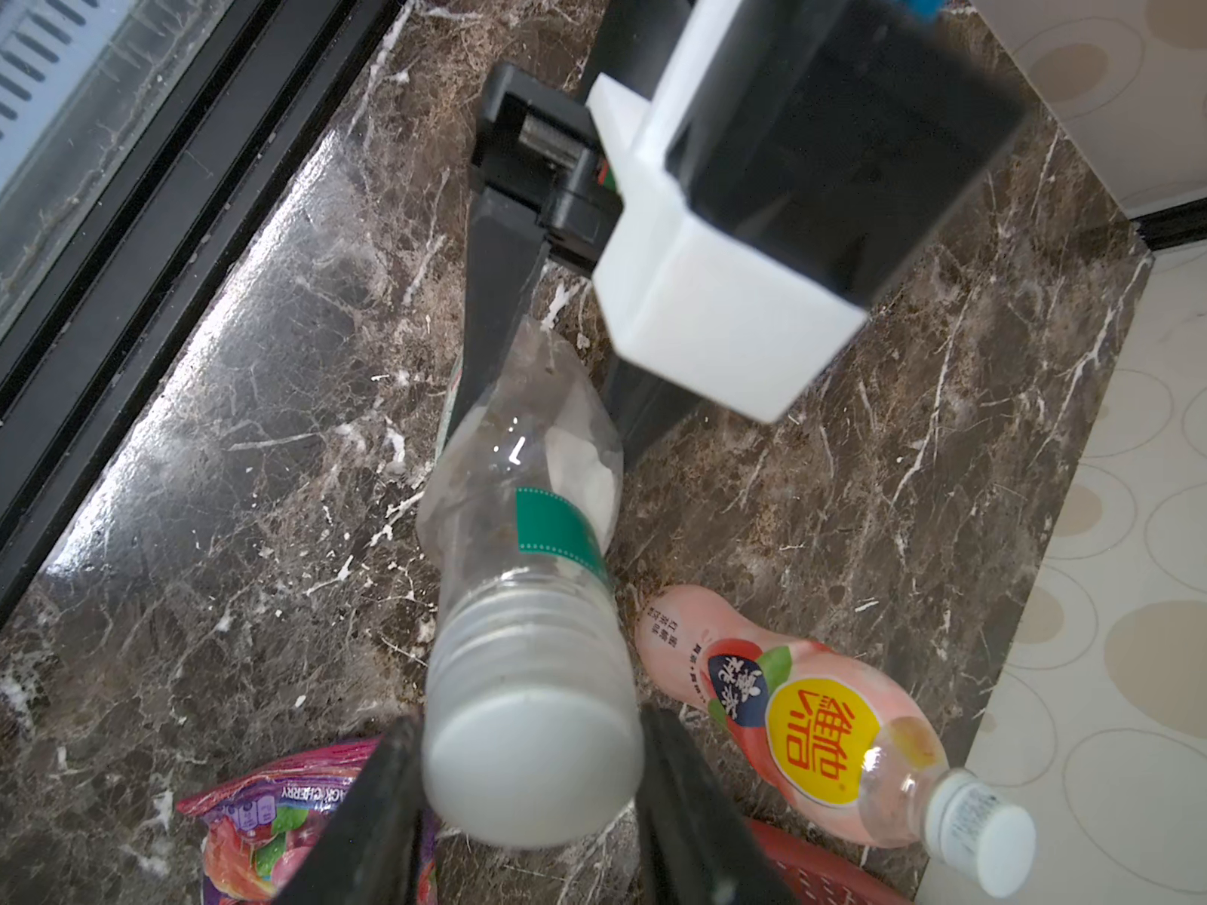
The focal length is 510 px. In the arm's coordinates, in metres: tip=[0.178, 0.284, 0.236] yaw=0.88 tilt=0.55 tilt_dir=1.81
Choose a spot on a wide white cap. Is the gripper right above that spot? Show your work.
Wide white cap: pixel (531, 773)
Going straight down, the gripper lands at: (537, 739)
Error right in the image ≈ -0.005 m
Error up in the image ≈ 0.001 m
Image right, in the arm's axes = (cos(yaw), sin(yaw)) = (cos(0.88), sin(0.88)) = (0.637, 0.771)
Image up, in the arm's axes = (-sin(yaw), cos(yaw)) = (-0.771, 0.637)
Move = error right × image right + error up × image up = -0.005 × (0.637, 0.771) + 0.001 × (-0.771, 0.637) = (-0.004, -0.003) m
New position = tip + move = (0.178, 0.284) + (-0.004, -0.003) = (0.174, 0.281) m
Length of the move = √((-0.004)² + (-0.003)²) = 0.005 m
Lined up (within 0.02 m)? 0.005 < 0.02, so yes
